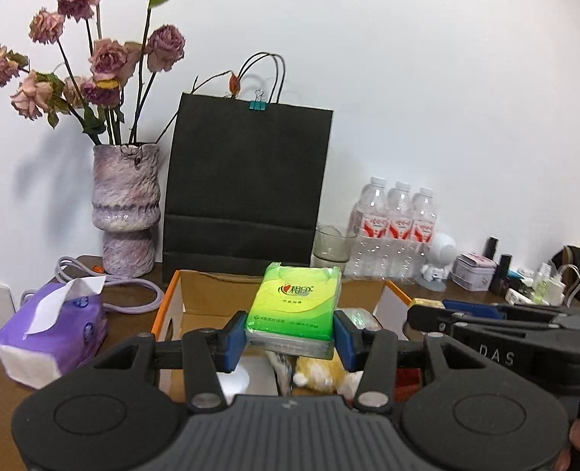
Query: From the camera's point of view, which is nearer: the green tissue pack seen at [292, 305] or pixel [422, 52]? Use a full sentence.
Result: When the green tissue pack seen at [292, 305] and pixel [422, 52] are compared by distance to the camera, the closer is the green tissue pack seen at [292, 305].
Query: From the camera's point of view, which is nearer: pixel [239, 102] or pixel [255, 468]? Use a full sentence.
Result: When pixel [239, 102] and pixel [255, 468] are compared by distance to the camera, the closer is pixel [255, 468].
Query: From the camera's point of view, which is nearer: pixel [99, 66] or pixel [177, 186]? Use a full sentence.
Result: When pixel [99, 66] and pixel [177, 186] are compared by distance to the camera, the closer is pixel [99, 66].
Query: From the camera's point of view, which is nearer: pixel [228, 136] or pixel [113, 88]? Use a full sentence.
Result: When pixel [228, 136] and pixel [113, 88] are compared by distance to the camera, the closer is pixel [113, 88].
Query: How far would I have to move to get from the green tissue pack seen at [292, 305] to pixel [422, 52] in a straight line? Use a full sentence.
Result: Taking depth into account, the green tissue pack seen at [292, 305] and pixel [422, 52] are 26.0 inches apart.
